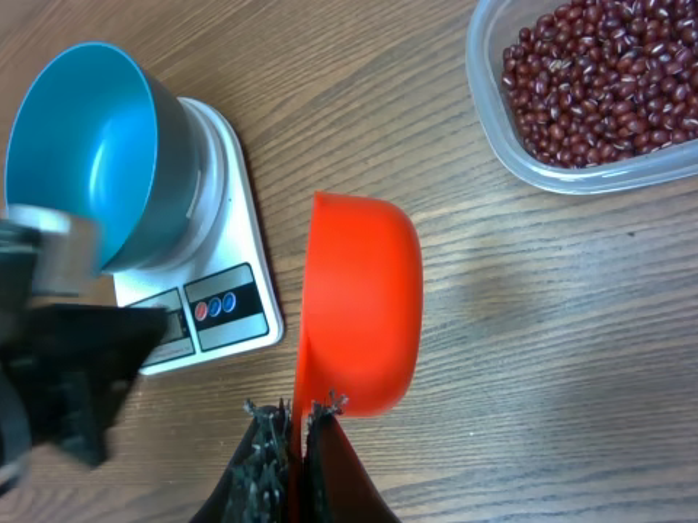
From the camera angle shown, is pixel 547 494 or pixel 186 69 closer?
pixel 547 494

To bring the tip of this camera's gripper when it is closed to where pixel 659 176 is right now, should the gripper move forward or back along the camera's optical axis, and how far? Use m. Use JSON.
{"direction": "forward", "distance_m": 0.117}

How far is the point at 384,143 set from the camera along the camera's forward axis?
0.33m

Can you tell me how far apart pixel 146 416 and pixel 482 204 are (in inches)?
13.10

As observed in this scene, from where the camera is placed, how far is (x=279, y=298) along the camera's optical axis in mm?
357

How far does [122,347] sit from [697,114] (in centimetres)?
31.3

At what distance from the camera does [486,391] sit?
0.964 ft

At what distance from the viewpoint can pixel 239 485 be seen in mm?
62

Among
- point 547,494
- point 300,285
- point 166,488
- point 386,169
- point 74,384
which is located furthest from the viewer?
point 166,488

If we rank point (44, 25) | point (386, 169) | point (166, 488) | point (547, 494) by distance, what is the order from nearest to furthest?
point (547, 494) → point (386, 169) → point (166, 488) → point (44, 25)

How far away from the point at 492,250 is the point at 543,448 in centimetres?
11.7

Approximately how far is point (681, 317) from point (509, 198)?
107 millimetres

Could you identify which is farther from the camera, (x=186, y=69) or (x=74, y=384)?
(x=186, y=69)

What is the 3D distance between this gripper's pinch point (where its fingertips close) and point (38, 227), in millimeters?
189

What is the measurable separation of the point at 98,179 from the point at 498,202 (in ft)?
1.04

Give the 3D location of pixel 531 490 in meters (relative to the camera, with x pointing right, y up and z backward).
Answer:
(0.104, -0.132, -0.281)

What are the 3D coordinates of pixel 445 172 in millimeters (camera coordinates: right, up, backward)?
(62, 58, -311)

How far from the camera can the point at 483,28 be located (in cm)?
23.2

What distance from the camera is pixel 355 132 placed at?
0.34 meters

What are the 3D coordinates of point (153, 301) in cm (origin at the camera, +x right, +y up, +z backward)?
(-16.3, -3.3, -38.1)

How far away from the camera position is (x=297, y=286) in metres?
0.35

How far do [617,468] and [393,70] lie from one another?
27.6 cm

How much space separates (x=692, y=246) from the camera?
257mm

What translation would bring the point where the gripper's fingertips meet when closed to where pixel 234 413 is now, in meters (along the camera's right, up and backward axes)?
(-0.082, -0.086, -0.274)

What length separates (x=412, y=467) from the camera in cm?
30.9

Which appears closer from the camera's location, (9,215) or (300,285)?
(9,215)

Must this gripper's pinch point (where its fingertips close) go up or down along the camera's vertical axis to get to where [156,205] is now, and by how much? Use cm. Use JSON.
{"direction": "up", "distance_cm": 6.9}
